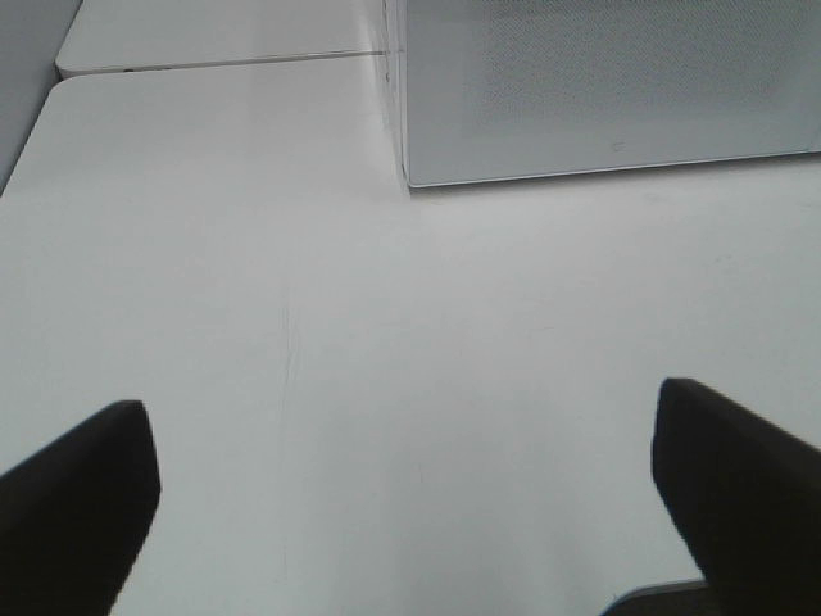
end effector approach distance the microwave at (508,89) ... 0.382 m
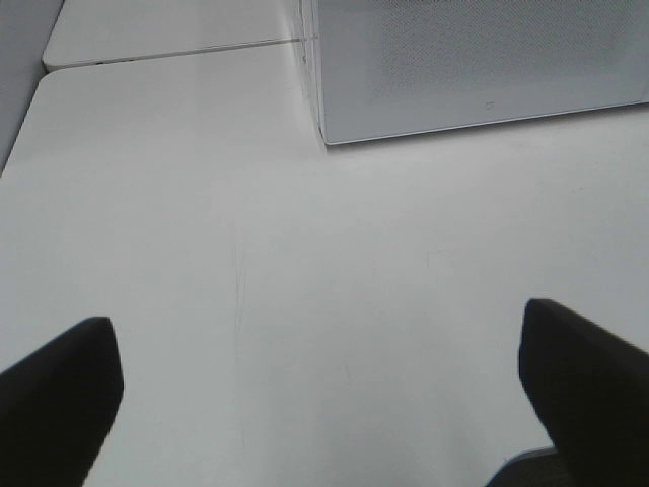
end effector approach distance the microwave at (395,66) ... 0.374 m
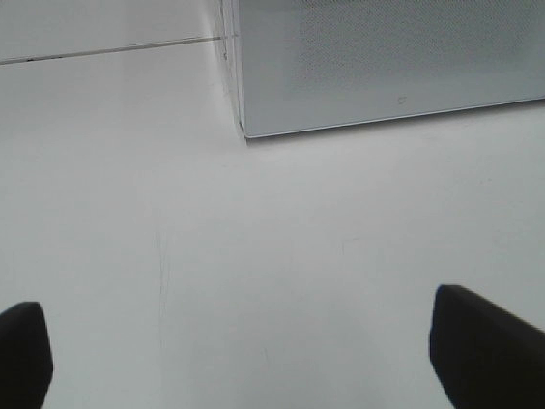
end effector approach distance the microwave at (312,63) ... 0.374 m
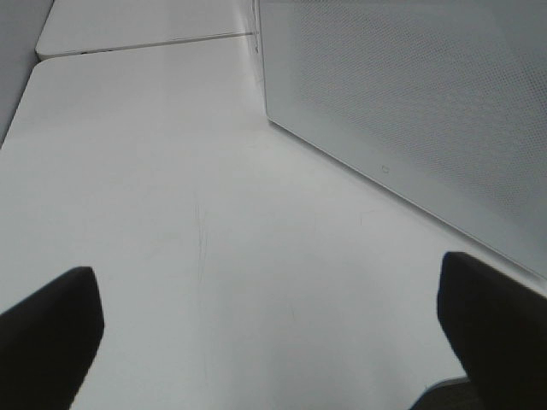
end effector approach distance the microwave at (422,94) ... 0.240 m
